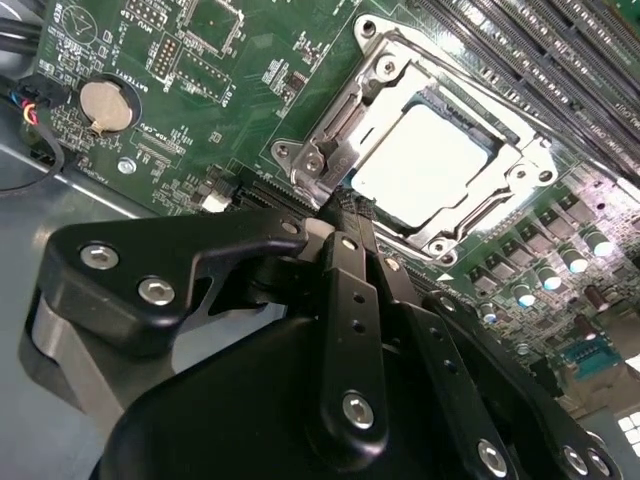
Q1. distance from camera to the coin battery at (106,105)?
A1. around 0.151 metres

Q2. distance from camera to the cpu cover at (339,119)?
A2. around 0.149 metres

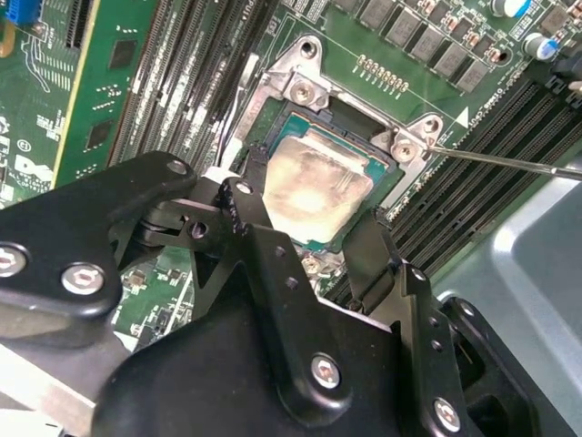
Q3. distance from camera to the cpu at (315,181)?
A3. around 0.146 metres

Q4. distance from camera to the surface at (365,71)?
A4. around 0.129 metres

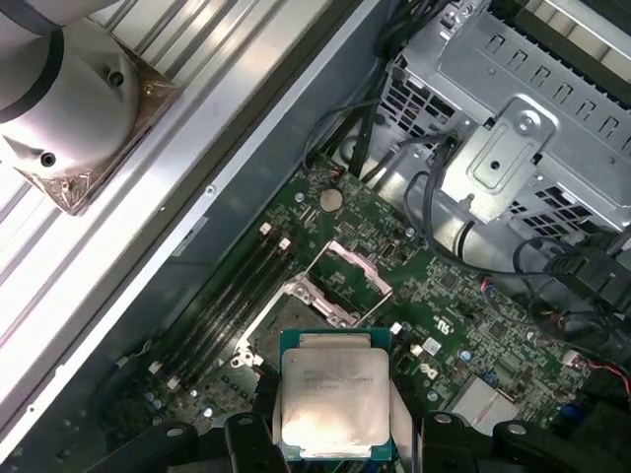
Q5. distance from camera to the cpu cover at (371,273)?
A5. around 0.333 metres

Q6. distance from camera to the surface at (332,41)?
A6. around 0.199 metres

